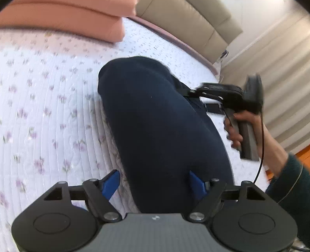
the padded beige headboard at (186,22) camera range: 89 centimeters
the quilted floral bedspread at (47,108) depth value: 18 centimeters
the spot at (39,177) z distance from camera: 12 centimeters
